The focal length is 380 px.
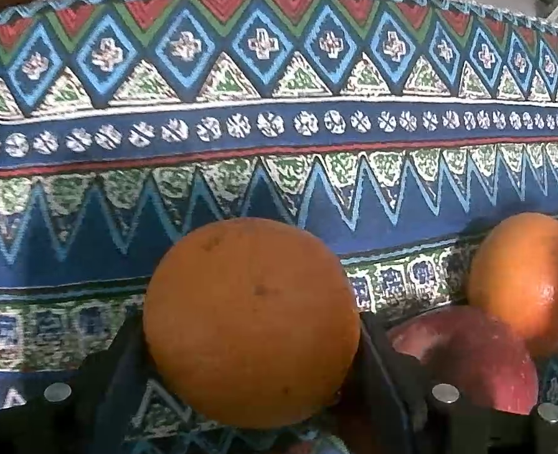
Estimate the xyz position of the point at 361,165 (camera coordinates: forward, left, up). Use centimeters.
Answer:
(17.4, -3.9, 2.8)

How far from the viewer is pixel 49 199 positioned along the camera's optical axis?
0.133m

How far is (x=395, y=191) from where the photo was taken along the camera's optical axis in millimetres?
176

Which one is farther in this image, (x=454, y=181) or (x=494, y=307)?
(x=454, y=181)

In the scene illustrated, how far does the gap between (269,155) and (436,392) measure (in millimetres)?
119

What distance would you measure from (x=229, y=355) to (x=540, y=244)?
0.134m

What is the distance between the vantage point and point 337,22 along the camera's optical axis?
17.5cm

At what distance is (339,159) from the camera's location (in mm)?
172

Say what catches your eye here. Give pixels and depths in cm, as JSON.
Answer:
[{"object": "bench", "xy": [252, 146], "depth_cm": 16.3}, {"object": "red apple", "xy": [470, 365], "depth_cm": 10.4}]

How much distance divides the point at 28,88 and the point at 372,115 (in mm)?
166

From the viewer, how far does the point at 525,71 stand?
8.17 inches

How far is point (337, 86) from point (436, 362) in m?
0.131

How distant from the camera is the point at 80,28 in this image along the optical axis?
14.5 centimetres

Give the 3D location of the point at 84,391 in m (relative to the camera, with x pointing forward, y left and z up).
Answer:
(0.071, 0.042, -0.037)

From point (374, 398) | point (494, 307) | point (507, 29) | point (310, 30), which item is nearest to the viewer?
point (374, 398)

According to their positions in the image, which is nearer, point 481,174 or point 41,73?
point 41,73

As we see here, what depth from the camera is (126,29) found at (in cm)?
15.2

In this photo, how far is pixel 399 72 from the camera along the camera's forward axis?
0.604 feet
